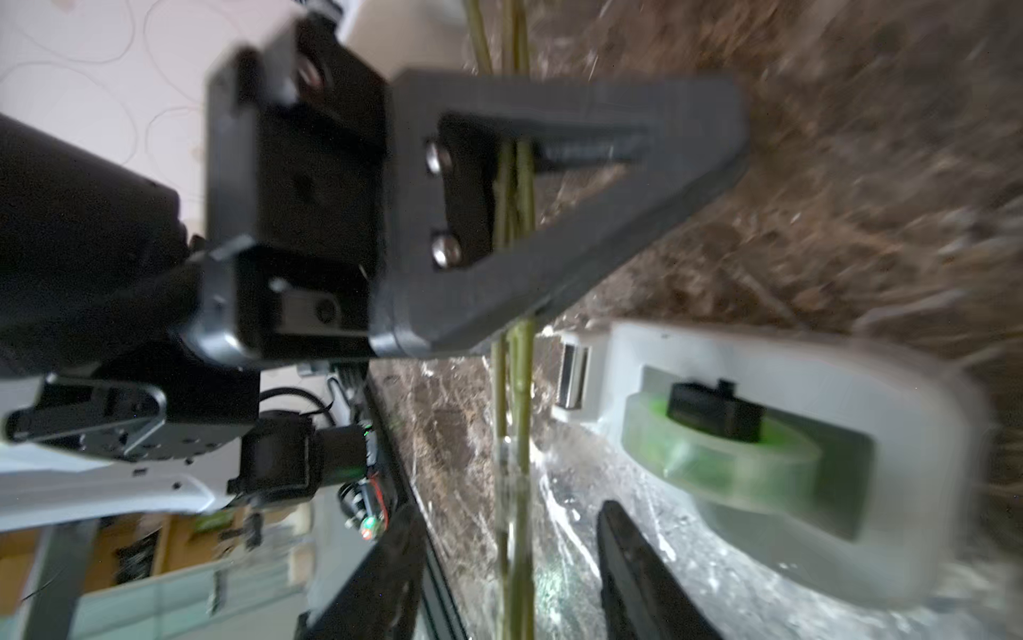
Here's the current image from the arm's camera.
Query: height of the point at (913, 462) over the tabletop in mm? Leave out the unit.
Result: 48
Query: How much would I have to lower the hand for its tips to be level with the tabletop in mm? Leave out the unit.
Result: 95
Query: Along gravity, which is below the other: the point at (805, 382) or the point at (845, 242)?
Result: point at (845, 242)
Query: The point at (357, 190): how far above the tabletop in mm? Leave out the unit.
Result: 135
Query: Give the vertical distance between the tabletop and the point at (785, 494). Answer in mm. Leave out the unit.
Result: 50
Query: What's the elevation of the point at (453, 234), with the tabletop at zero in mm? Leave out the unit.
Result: 118
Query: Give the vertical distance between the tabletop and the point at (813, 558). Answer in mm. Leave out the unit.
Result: 48
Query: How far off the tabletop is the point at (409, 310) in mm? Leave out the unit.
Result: 127
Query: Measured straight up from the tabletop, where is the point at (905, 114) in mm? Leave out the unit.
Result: 0
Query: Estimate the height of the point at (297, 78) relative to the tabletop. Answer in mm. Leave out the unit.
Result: 150
